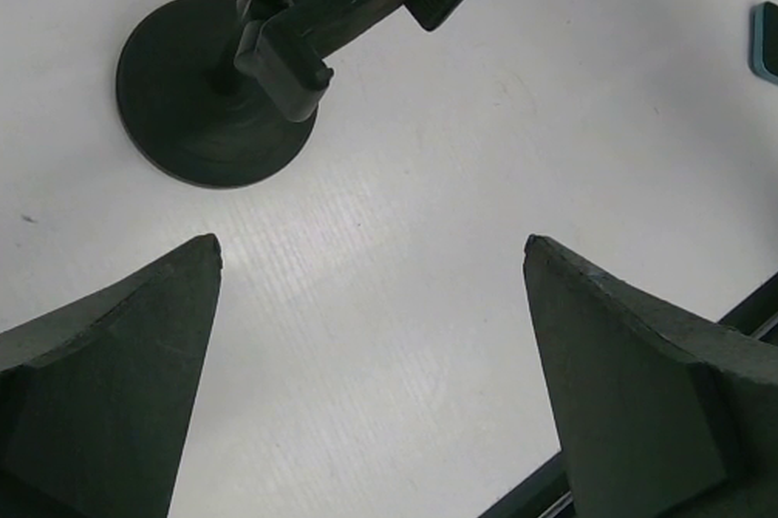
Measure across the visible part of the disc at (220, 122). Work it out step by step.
Actual span ≈ 10.8 cm
Opposite edges: (147, 18), (261, 180)
Apparent span = √((261 − 147)² + (180 − 18)²) = 198 px
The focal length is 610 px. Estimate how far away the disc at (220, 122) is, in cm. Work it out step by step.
Distance from the camera = focal length × actual span / apparent span = 610 × 10.8 / 198 = 33.3 cm
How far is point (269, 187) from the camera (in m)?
0.351
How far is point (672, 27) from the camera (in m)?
0.495
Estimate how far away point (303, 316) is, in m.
0.346
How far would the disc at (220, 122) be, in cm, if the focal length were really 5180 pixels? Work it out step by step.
Distance from the camera = focal length × actual span / apparent span = 5180 × 10.8 / 198 = 282.5 cm
